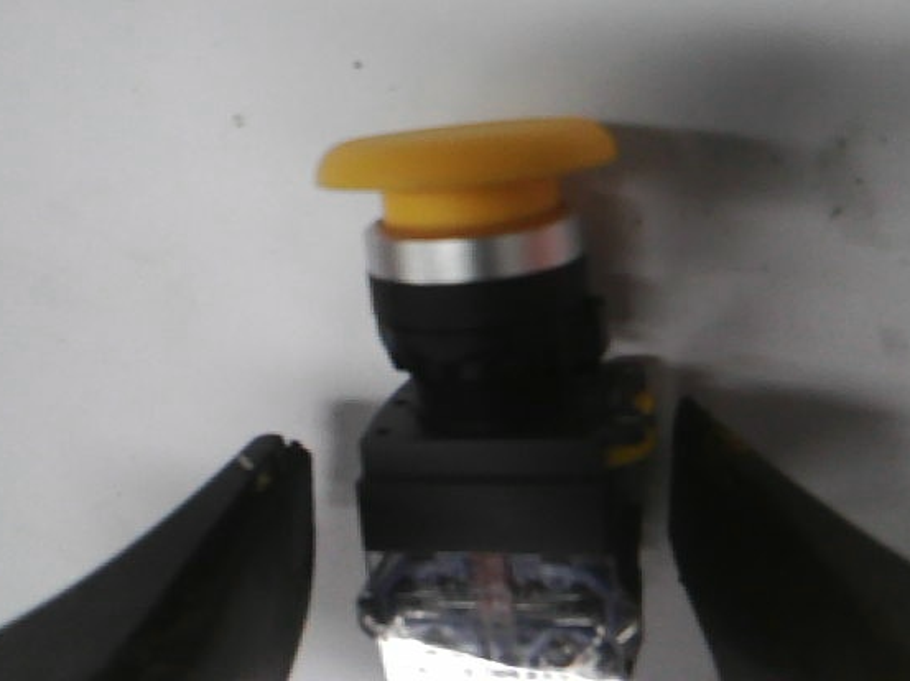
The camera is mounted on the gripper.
Query: you're the gripper. is the glossy yellow-capped button at (486, 387) less than 50 millimetres from your fingertips? Write 1 for yes and 0 for no.
Result: 1
